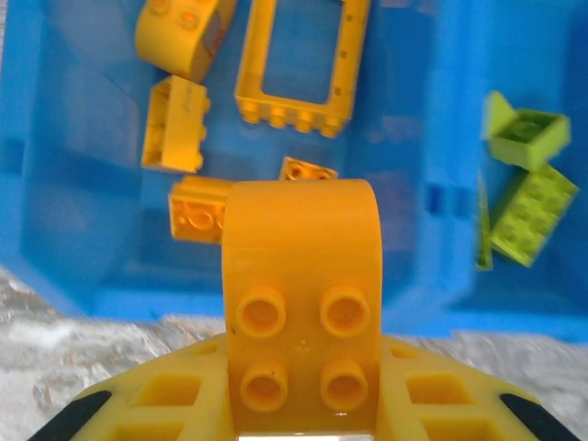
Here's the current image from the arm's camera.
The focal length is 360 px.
The 3D distance between the lime green lego at column 529, row 218 and the orange-yellow brick at column 303, row 268 comes to 21.8 centimetres.
The lime green lego at column 529, row 218 has a width of 3.4 centimetres.
The real-world length of the lime green lego at column 529, row 218 comes to approximately 6.4 centimetres.
Seen from the camera, of the blue bin at column 84, row 222 and the orange-yellow brick at column 303, row 268 the further one is the blue bin.
Seen from the camera, the lime green lego at column 529, row 218 lies at a depth of 22.8 centimetres.
